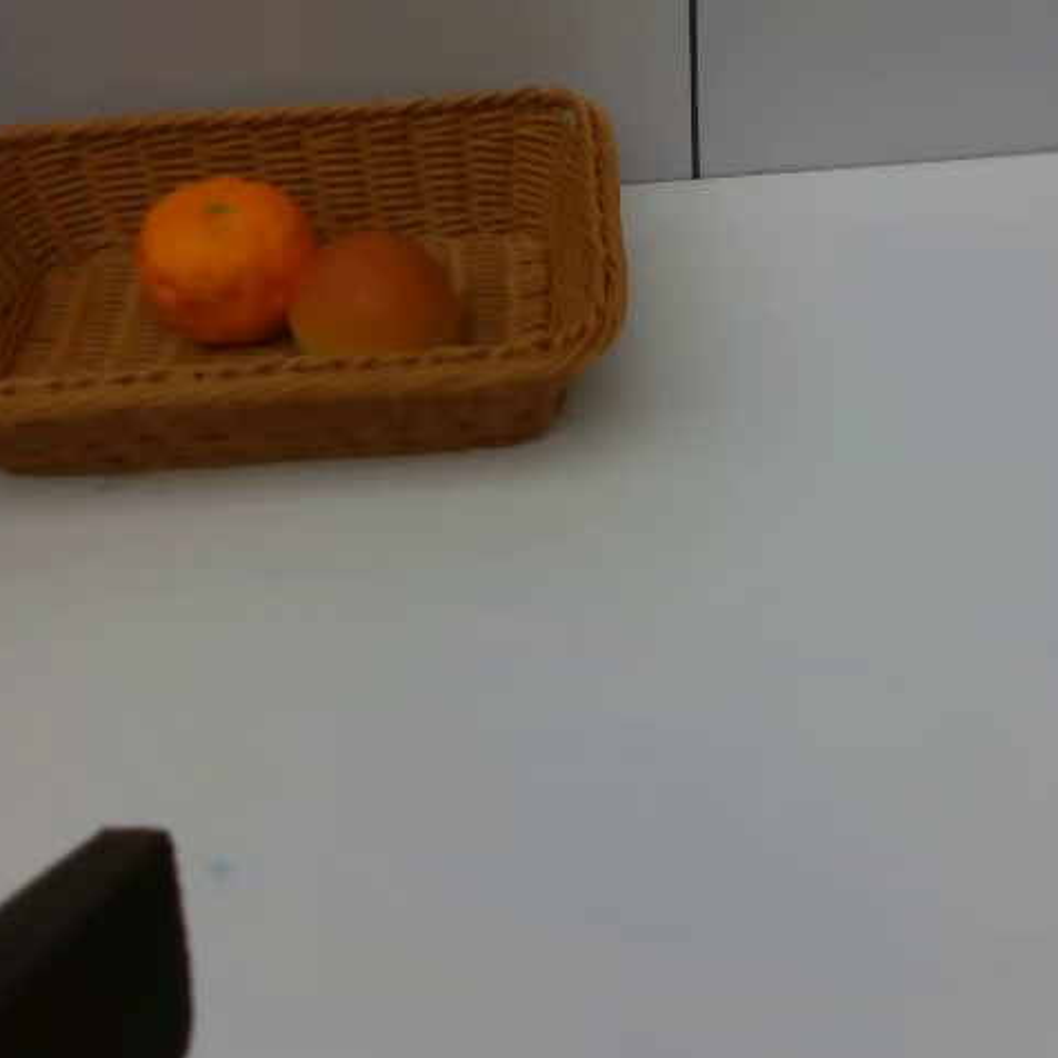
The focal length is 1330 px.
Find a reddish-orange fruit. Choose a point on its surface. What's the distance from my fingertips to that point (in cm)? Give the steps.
Where the fingertips would meet: at (668, 886), depth: about 12.0 cm
Reddish-orange fruit: at (227, 243), depth: about 55.0 cm
Forward = object depth - fingertip depth = 55.0 - 12.0 = 43.0 cm
Right of the fingertips: about -16.3 cm
Down from the fingertips: about -15.3 cm
Distance = sqrt(forward^2 + right^2 + down^2) = sqrt(43.0^2 + (-16.3)^2 + (-15.3)^2) = 48.5 cm
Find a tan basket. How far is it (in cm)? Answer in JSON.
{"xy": [514, 154], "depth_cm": 62.0}
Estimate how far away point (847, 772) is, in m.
0.435
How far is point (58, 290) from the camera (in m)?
0.625
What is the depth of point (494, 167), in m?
0.623
